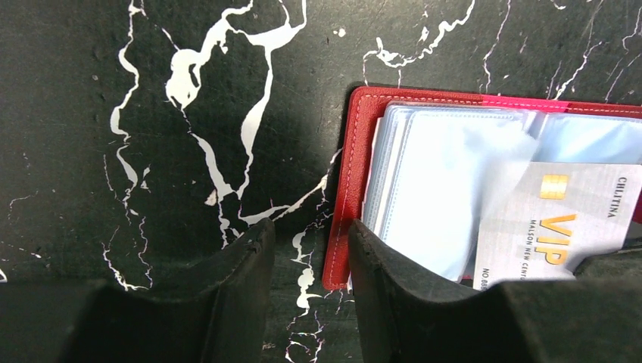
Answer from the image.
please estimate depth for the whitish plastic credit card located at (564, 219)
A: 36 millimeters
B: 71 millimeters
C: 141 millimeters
C: 141 millimeters

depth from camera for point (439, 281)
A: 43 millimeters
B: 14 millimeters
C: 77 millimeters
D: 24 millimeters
C: 77 millimeters

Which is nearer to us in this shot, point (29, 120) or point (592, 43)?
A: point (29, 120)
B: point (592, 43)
A: point (29, 120)

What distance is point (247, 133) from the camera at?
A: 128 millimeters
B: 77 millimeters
A: 128 millimeters

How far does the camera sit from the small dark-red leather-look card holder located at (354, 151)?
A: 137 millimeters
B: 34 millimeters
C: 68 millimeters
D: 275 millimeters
A: 137 millimeters

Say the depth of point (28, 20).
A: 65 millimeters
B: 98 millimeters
B: 98 millimeters

